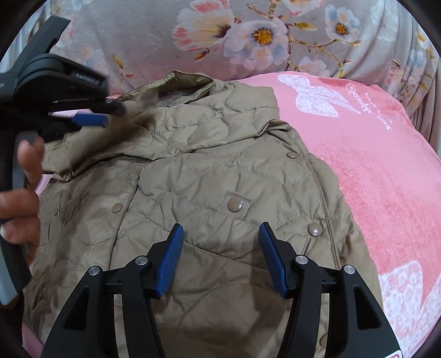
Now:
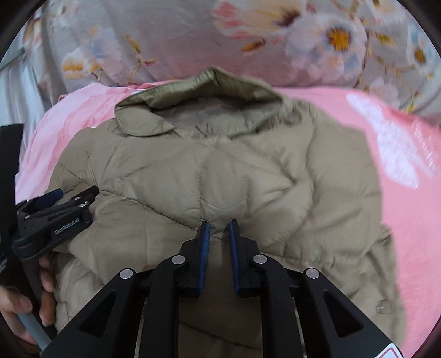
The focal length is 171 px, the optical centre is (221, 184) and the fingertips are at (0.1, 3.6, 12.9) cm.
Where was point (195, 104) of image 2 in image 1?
[165, 96]
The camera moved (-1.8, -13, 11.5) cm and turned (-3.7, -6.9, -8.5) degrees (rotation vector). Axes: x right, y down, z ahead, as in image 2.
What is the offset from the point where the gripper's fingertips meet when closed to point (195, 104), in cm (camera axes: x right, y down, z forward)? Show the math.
In image 1: (165, 96)
Lens distortion: too large to triangulate
Estimated depth: about 24.4 cm
Right of the camera: about -4.0 cm
Down from the camera: about -12.5 cm
Offset = (right, down, depth) - fingertips = (-4.0, -12.5, 24.4) - (0.1, 3.6, 12.9) = (-4.1, -16.1, 11.5) cm
Would closing now pinch that exact spot? no
